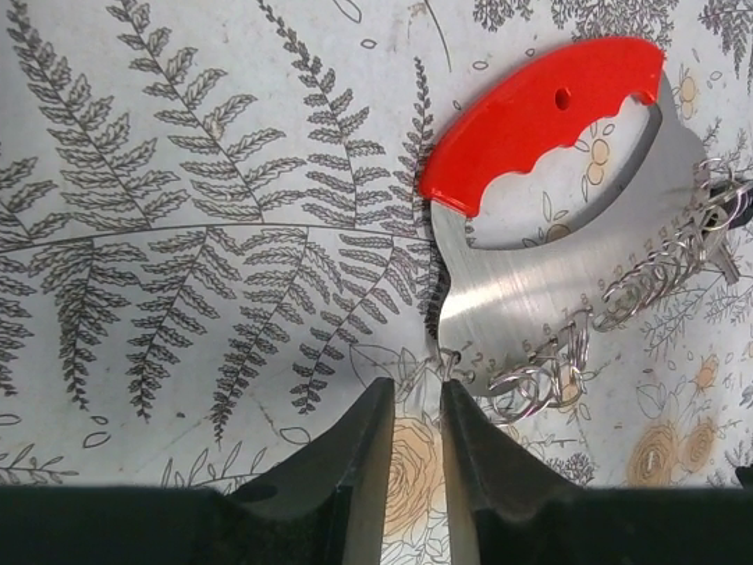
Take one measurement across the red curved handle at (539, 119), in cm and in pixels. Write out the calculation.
Actual span ≈ 2.6 cm
Opposite edges: (512, 76), (557, 146)
Span in the image = √((557 - 512)² + (146 - 76)²) = 83 px
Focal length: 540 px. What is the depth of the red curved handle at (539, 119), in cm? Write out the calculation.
Depth = focal length × actual span / span in the image = 540 × 2.6 / 83 = 16.9 cm
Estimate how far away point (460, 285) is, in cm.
16.2
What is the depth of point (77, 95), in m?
0.103
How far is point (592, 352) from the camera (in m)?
0.209
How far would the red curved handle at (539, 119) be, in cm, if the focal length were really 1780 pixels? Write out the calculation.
Depth = focal length × actual span / span in the image = 1780 × 2.6 / 83 = 55.8 cm
